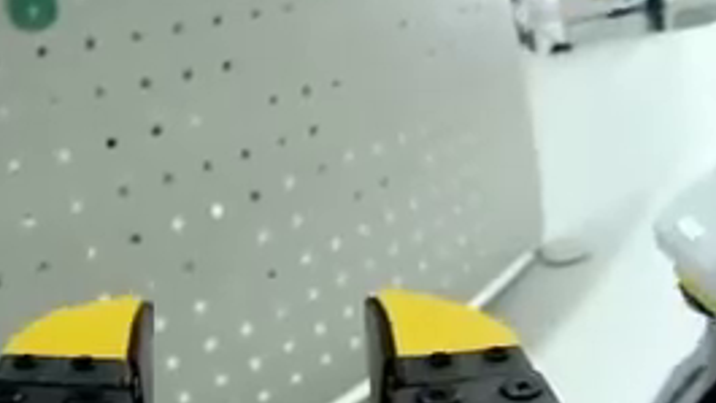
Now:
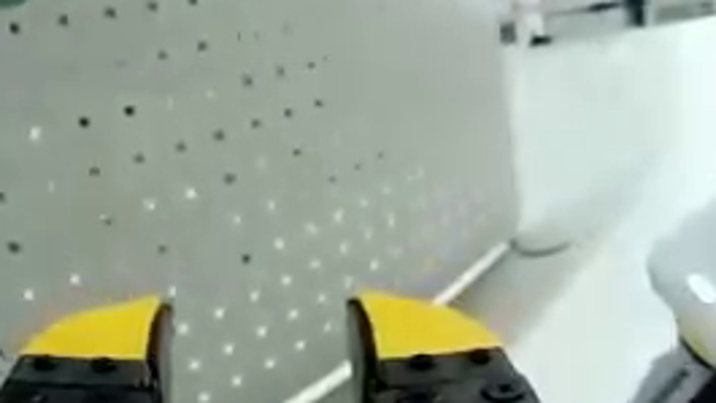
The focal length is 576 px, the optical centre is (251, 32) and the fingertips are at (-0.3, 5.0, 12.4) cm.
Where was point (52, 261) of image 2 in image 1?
[80, 280]
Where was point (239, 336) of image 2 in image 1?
[266, 351]
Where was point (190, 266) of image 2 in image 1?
[217, 282]
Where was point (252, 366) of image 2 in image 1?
[279, 381]
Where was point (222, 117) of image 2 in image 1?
[248, 135]
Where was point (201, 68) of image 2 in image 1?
[226, 88]
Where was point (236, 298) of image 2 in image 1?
[263, 314]
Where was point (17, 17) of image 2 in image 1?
[44, 41]
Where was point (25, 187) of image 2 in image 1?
[52, 209]
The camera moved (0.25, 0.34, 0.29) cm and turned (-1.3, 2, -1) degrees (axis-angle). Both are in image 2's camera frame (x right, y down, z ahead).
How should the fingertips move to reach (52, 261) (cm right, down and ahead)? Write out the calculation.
In image 1: (80, 280)
Lens distortion: too large to triangulate
Estimated depth ~ 25.7 cm
Right of the camera ~ -9.9 cm
Down from the camera ~ 11.3 cm
Offset = (right, down, depth) - fingertips = (-9.9, 11.3, 25.7) - (-0.3, 5.0, 12.4) = (-9.6, 6.3, 13.3) cm
Would the fingertips close on that exact spot? no
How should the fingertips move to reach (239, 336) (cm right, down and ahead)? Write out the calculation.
In image 1: (266, 351)
Lens distortion: too large to triangulate
Estimated depth ~ 31.4 cm
Right of the camera ~ -0.8 cm
Down from the camera ~ 18.4 cm
Offset = (right, down, depth) - fingertips = (-0.8, 18.4, 31.4) - (-0.3, 5.0, 12.4) = (-0.5, 13.4, 19.0) cm
Would the fingertips close on that exact spot? no
